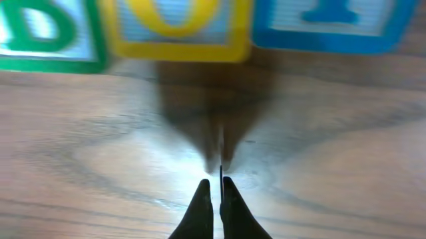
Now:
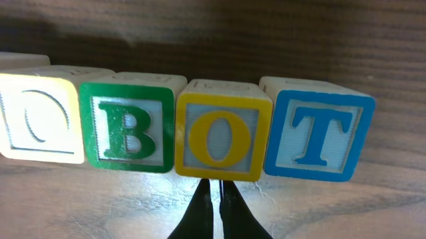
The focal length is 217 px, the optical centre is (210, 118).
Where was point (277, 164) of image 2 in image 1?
[271, 27]
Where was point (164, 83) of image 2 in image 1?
out of view
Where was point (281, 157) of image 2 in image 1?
[279, 12]
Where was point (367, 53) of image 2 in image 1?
out of view
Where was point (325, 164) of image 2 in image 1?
[353, 20]
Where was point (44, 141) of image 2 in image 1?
out of view
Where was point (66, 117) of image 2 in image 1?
out of view
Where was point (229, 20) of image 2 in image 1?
out of view
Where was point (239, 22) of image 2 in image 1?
out of view
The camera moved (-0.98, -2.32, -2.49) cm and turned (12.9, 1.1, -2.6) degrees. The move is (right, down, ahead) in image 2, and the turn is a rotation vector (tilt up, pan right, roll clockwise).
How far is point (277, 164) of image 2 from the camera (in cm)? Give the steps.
Same point in image 1: (271, 27)
Lens distortion: small
With the camera's turn undone = (271, 27) rotated by (-12.9, -1.1, 2.6) degrees = (266, 83)
Disparity in y = 83 − 164 = -81 px
Pixels from centre = 83 − 118 = -35 px
Depth = (focal length × move down − pixels from centre × move ahead) / disparity = (217 × (-2.32) − (-35) × (-2.49)) / (-81) = (-503.44 − 87.15) / (-81) = -590.59 / (-81) = 7.3 cm
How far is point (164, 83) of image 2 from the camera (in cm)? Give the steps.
Same point in image 1: out of view, so can't triangulate
Depth ≈ 7.0 cm
